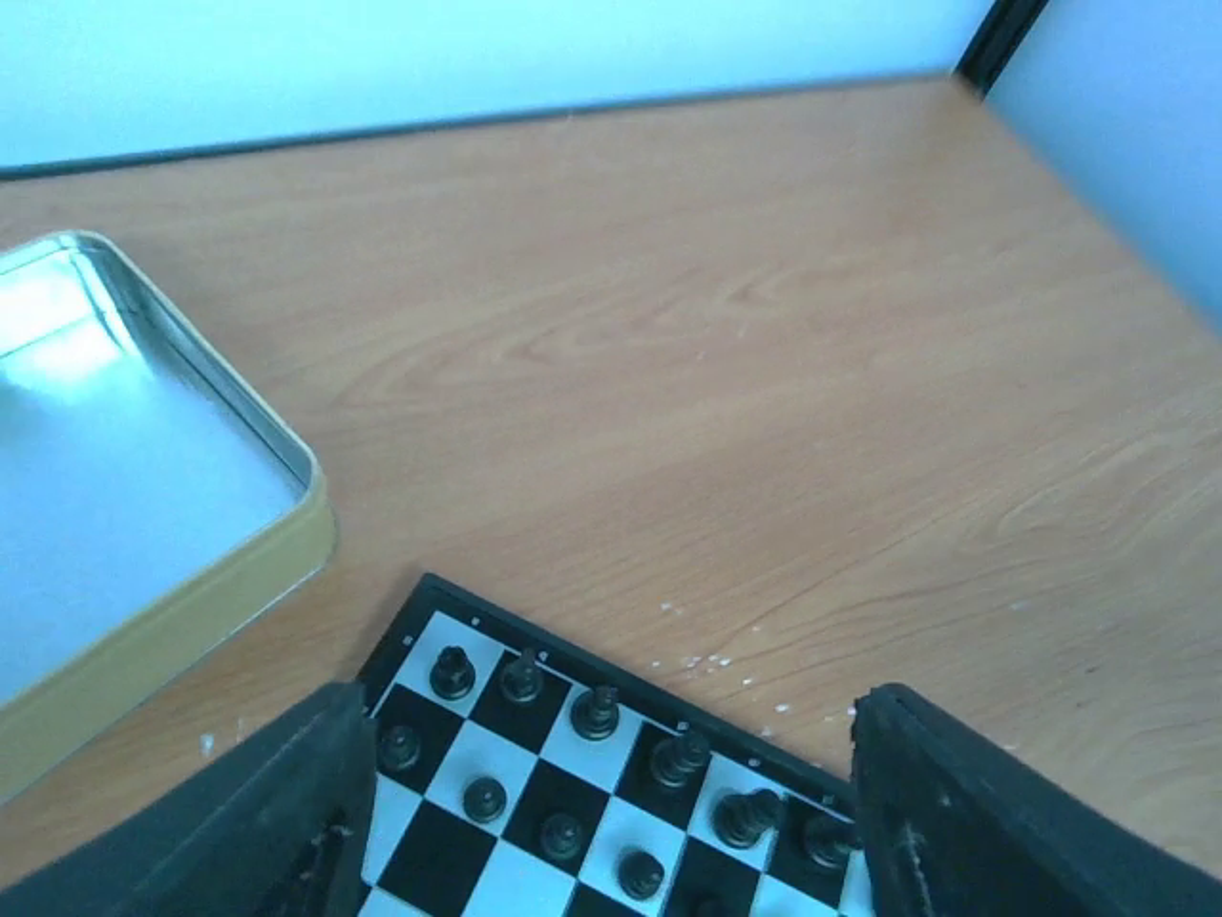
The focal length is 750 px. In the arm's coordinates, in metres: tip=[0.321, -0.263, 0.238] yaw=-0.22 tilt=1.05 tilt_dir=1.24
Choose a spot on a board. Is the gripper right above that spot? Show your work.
Board: pixel (440, 860)
Where the gripper would land: (502, 888)
Offset right in the image ≈ -0.022 m
Offset up in the image ≈ 0.007 m
Image right, in the arm's axes = (cos(yaw), sin(yaw)) = (cos(-0.22), sin(-0.22)) = (0.976, -0.218)
Image up, in the arm's axes = (-sin(yaw), cos(yaw)) = (0.218, 0.976)
Move = offset right × image right + offset up × image up = -0.022 × (0.976, -0.218) + 0.007 × (0.218, 0.976) = (-0.020, 0.012) m
New position = tip + move = (0.321, -0.263) + (-0.020, 0.012) = (0.301, -0.251) m
Distance to move = √((-0.020)² + 0.012²) = 0.023 m
Lined up (within 0.02 m)? 0.023 ≥ 0.02, so no
